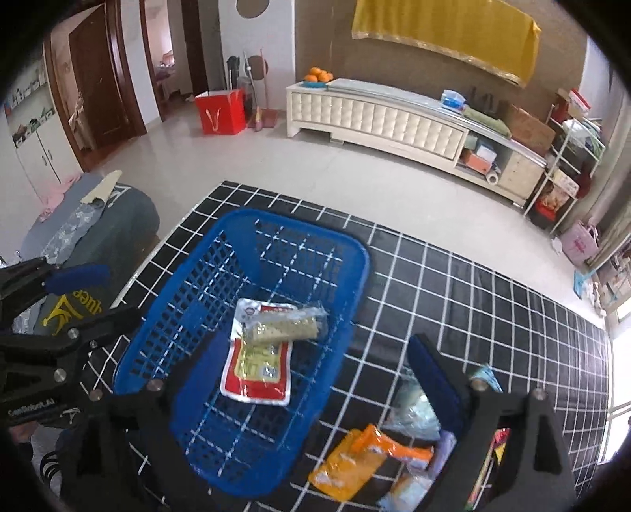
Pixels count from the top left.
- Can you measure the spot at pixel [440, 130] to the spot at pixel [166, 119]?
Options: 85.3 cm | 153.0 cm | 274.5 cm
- 274.5 cm
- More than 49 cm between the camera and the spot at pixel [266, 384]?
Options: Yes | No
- No
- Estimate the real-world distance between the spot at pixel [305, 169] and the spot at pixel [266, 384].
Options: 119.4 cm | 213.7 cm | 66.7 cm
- 119.4 cm
